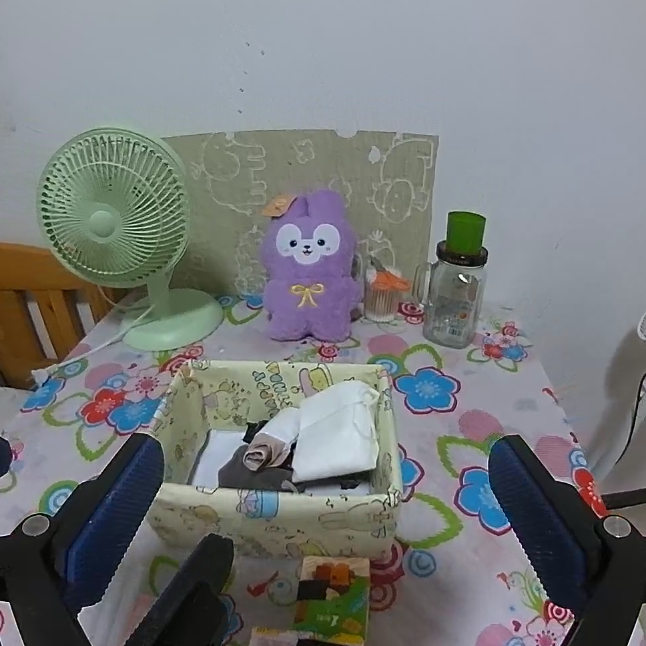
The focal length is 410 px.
> If someone named the wrong side of the fuzzy purple plush at pixel column 307, row 247 for the green fan at pixel column 111, row 198 from the camera's view, which side would the error say: left or right?
right
> Suppose the white cloth at pixel column 337, row 433 gets the label 'larger item' and the fuzzy purple plush at pixel column 307, row 247 gets 'smaller item'. Is that labeling mistaken?
yes
> If a person described the fuzzy purple plush at pixel column 307, row 247 as being to the left of the green fan at pixel column 111, row 198 here, did they make an error?
yes
> When carrying the fuzzy purple plush at pixel column 307, row 247 past obstacles, does the arm need less clearance than with the white cloth at pixel column 337, row 433?
no
